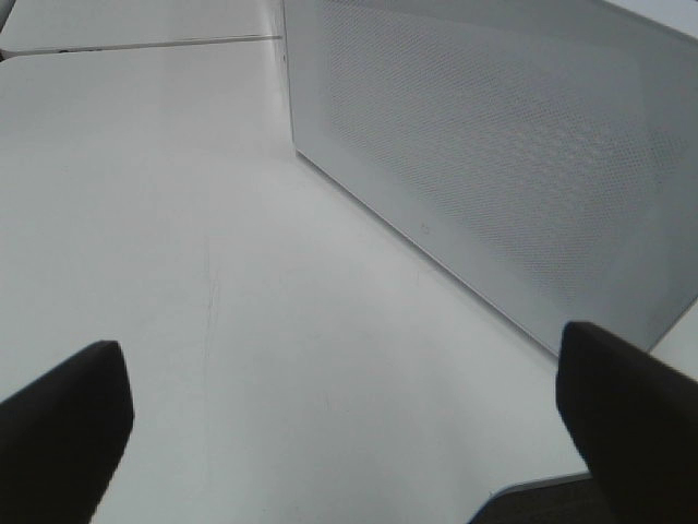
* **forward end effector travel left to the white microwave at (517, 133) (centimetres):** 21.5
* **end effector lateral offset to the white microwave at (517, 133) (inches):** right 4.1
